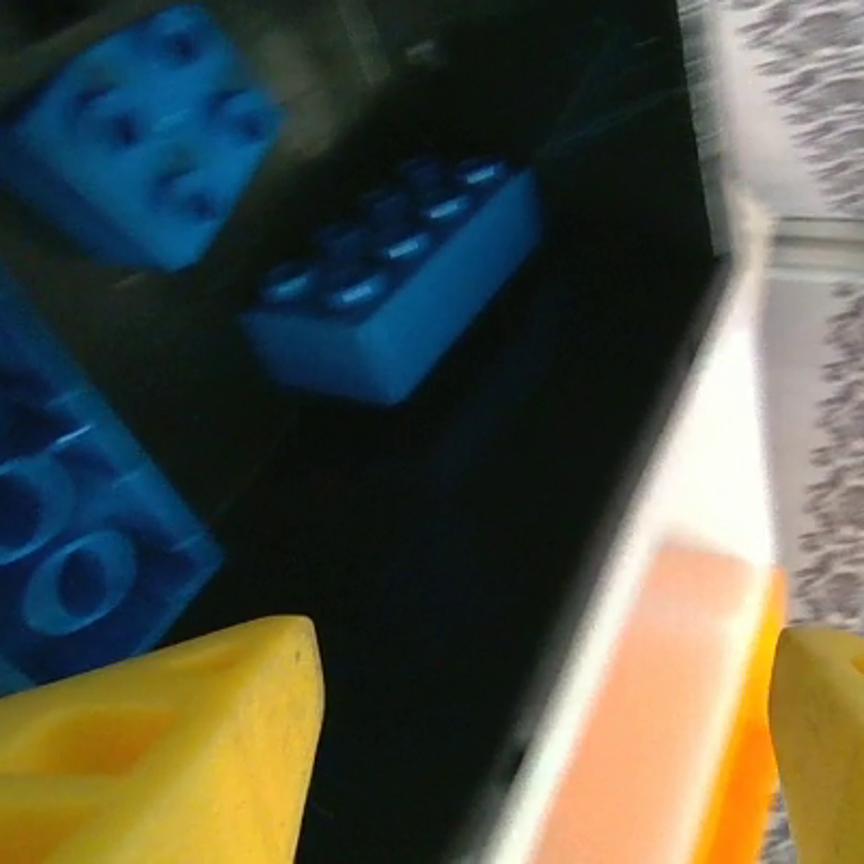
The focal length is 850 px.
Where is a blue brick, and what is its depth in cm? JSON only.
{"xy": [136, 151], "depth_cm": 11.6}
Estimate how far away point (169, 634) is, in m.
0.143
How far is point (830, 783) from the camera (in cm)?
7.7
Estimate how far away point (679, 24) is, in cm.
15.6
